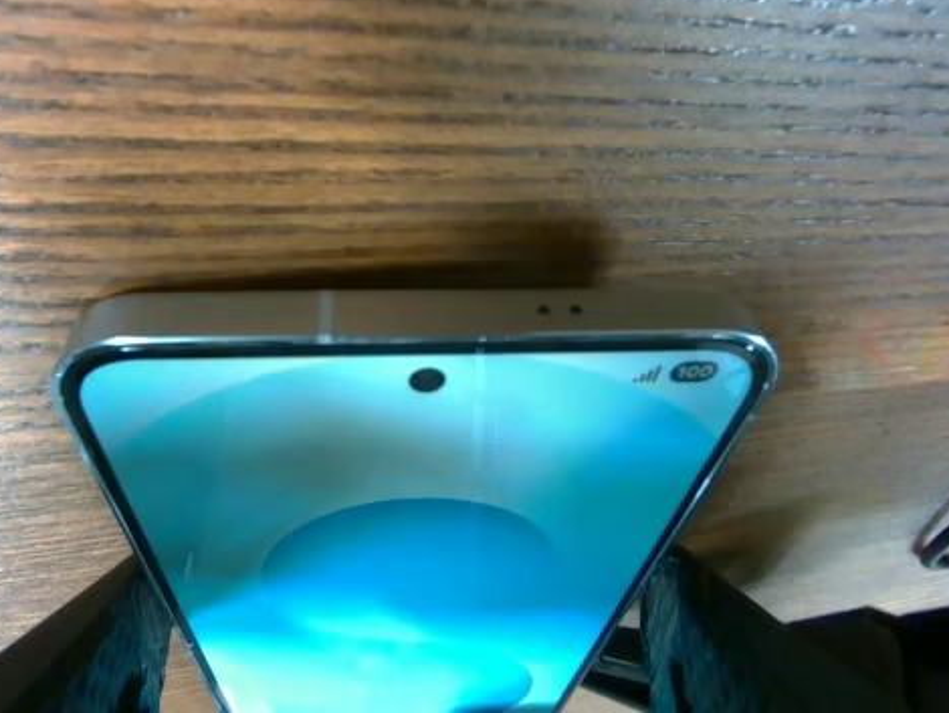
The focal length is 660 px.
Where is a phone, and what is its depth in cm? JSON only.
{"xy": [402, 467], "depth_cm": 7.1}
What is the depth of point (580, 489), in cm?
7.6
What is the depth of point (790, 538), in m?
0.16
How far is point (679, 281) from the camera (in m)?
0.08
